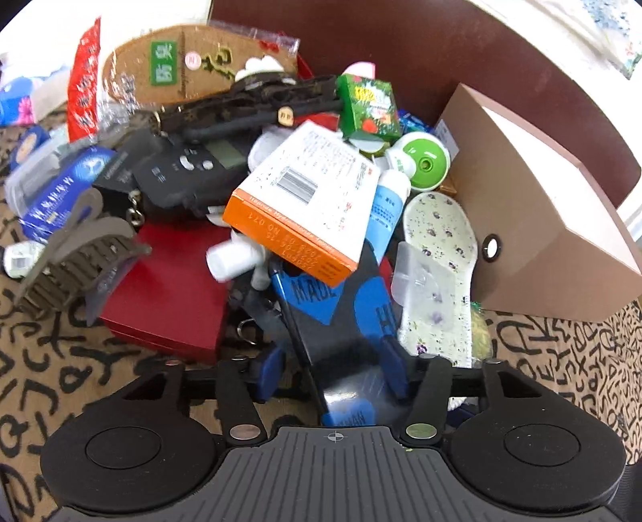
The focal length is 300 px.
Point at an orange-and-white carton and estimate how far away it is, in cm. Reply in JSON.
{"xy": [313, 201], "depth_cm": 15.2}
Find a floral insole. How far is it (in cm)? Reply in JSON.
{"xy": [437, 241], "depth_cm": 23.9}
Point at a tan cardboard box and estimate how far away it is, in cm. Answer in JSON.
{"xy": [542, 225], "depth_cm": 18.3}
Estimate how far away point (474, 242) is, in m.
0.256
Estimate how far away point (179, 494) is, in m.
0.039
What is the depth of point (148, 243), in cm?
15.3
